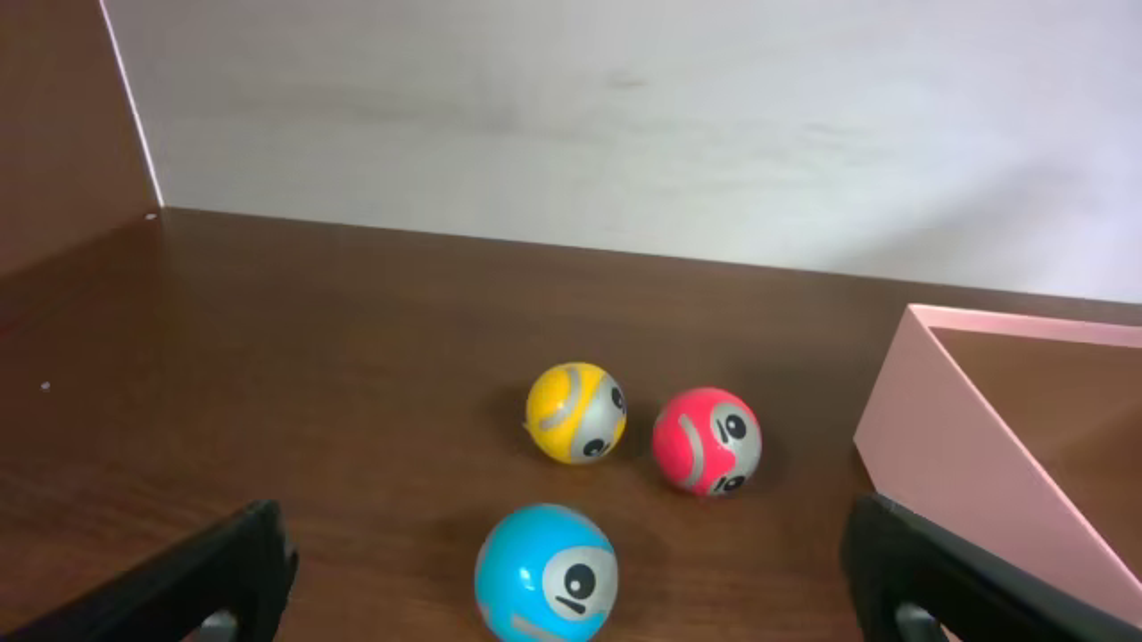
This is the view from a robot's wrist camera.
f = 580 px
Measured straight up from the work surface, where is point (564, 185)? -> 67 mm
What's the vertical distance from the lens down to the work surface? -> 249 mm
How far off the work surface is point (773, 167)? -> 104 mm
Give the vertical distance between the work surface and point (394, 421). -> 0 mm
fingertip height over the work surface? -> 172 mm
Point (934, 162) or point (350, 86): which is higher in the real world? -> Point (350, 86)
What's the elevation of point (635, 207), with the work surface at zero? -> 50 mm
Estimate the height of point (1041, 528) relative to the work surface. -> 90 mm
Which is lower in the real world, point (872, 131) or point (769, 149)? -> Point (769, 149)
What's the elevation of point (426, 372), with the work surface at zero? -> 0 mm
